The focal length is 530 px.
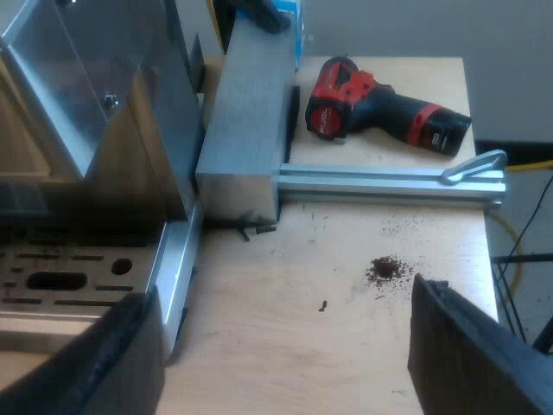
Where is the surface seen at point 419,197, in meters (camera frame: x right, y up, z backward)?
(0.151, 0.022, -0.589)

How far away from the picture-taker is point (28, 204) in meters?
0.532

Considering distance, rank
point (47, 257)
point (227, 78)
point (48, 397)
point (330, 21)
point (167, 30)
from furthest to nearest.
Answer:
1. point (330, 21)
2. point (227, 78)
3. point (47, 257)
4. point (167, 30)
5. point (48, 397)

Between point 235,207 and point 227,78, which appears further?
point 227,78

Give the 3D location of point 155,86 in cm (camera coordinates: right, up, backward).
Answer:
(-10.5, 10.5, -42.9)

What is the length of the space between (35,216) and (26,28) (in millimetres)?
313

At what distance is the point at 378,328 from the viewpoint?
504 millimetres

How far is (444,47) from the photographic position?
1343mm

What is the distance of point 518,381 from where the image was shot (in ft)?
0.252

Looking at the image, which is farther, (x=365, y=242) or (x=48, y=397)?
(x=365, y=242)

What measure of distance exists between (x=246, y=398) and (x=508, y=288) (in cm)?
114.0

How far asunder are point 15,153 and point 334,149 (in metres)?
0.414

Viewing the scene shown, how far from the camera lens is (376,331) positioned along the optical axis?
502 millimetres

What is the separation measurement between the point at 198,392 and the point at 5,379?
0.183 m

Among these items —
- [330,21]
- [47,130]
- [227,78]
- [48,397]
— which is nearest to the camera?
[48,397]

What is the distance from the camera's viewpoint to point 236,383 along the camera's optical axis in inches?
18.81

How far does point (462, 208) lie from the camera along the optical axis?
59.0 cm

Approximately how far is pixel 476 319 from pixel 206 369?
1.388 ft

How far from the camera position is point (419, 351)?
115mm

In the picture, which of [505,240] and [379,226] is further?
[505,240]

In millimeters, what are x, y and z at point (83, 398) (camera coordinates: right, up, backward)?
(-29, -26, -76)

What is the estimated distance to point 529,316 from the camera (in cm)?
137.6

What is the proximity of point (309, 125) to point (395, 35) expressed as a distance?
0.788 m
